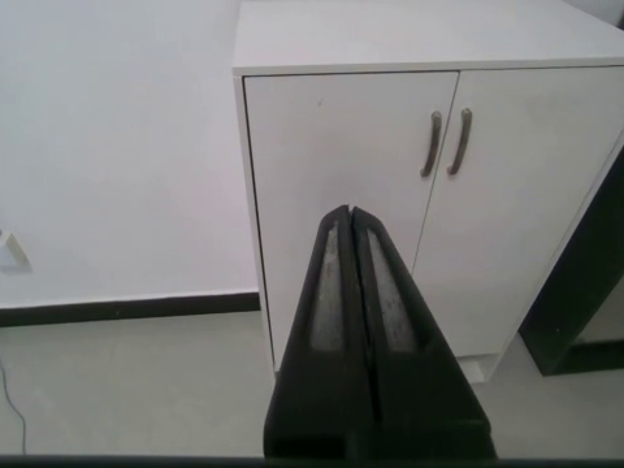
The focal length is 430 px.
From the viewpoint, point (x=26, y=165) is farther than point (x=261, y=191) by approximately 10.0 inches.
Of point (x=597, y=404) and point (x=594, y=31), the one farther from the camera is point (x=597, y=404).
Along the camera's viewing axis, point (x=208, y=263) is 40.3 inches out.
Looking through the camera, point (x=63, y=402) is about 38.2 inches away.
Relative to the camera, point (x=72, y=135) sits at a depth of 30.4 inches.
